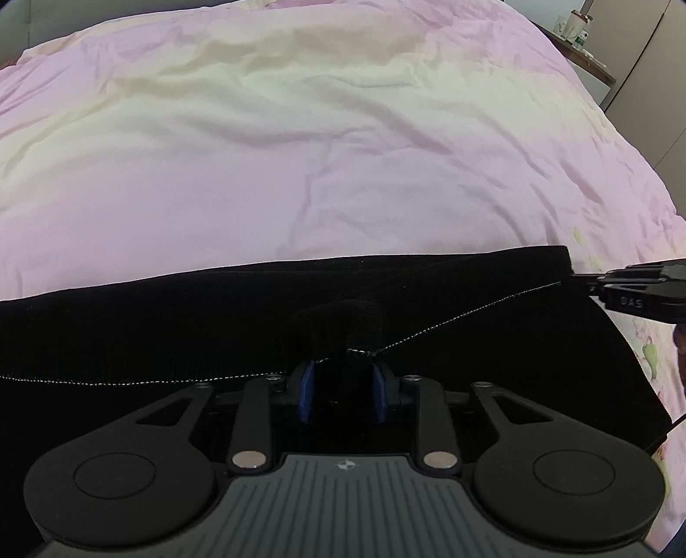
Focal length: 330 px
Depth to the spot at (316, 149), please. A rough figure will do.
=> About 27 centimetres from the camera.
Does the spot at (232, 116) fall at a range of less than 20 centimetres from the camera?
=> Nope
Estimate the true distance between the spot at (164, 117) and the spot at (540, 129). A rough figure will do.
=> Estimated: 50 centimetres.
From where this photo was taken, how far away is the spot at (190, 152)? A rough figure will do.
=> I'd estimate 23 centimetres.
